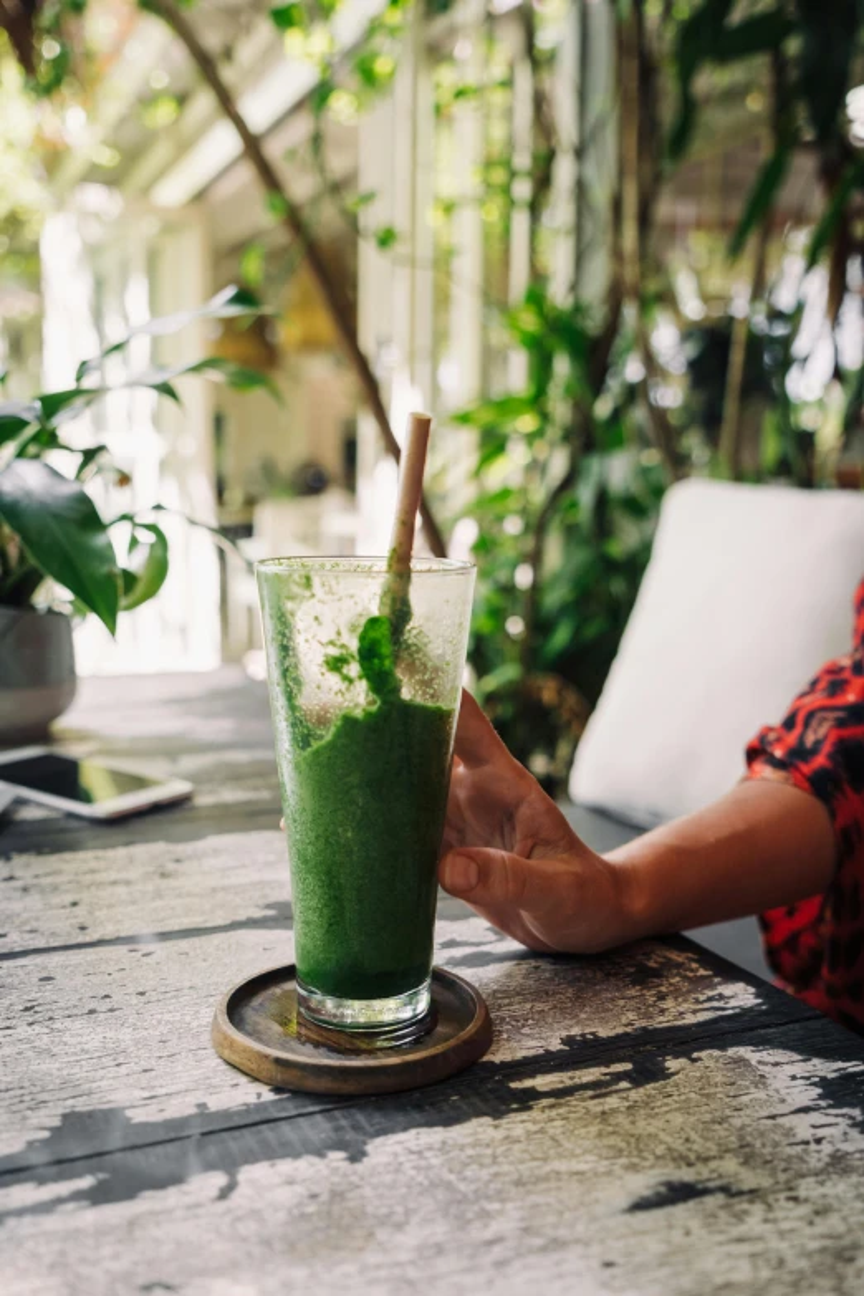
Question: how much farther is point <50, 543> compared to the wooden coaster at <345, 1053>
Report lengths in m.
Answer: 0.209

Question: From this vantage point, how far off is the tall drinking glass at <363, 770>? Report lengths in m.
Answer: 0.647

Question: Need the closer of point <120, 815> and point <37, 1036> to the camera.
Answer: point <37, 1036>

Question: is the bamboo straw at <406, 525> closer than 0.4 m to the camera
Answer: no

Question: How far back from the lens is point <247, 1061>? Report lengths in m.
Answer: 0.648

Question: Kindly provide the distance between the wooden coaster at <345, 1053> and point <120, 815>. Report lengths in m.
Answer: 0.340

